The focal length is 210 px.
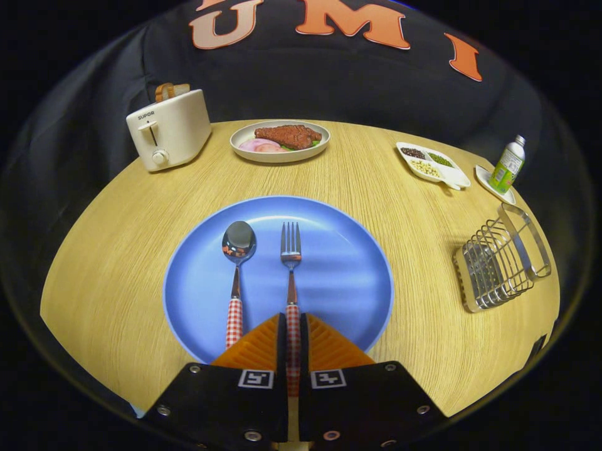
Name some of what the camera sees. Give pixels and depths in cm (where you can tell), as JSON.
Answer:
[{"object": "wire cutlery holder", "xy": [502, 260]}, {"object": "spoon", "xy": [236, 269], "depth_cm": 18.7}, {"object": "cream toaster", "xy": [170, 129], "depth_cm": 27.4}, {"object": "small green bottle", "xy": [508, 165]}, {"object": "blue plate", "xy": [345, 281], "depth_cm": 18.4}, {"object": "fork", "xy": [291, 263], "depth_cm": 19.7}]

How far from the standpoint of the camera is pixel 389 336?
0.15m

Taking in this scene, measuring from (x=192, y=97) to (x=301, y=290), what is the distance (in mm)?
443

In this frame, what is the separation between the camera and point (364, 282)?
0.596ft

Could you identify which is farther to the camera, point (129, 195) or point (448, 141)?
point (448, 141)

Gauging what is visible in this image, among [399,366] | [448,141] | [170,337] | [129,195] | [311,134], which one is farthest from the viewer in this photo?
[448,141]

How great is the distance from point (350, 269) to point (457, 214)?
23.6cm

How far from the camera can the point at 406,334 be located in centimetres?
15.0

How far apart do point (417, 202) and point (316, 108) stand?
0.51 meters

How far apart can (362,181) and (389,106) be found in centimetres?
45.5

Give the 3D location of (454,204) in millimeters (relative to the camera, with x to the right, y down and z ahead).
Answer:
(272, -46, 287)

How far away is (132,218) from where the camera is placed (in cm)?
24.8

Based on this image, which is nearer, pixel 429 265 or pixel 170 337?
pixel 170 337

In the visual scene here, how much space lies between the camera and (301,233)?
22.5 centimetres

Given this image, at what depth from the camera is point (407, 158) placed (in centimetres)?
35.6

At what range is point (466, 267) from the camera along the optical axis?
0.17 m

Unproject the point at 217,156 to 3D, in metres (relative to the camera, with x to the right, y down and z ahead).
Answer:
(-0.168, -0.162, 0.373)

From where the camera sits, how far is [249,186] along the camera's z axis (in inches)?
11.77
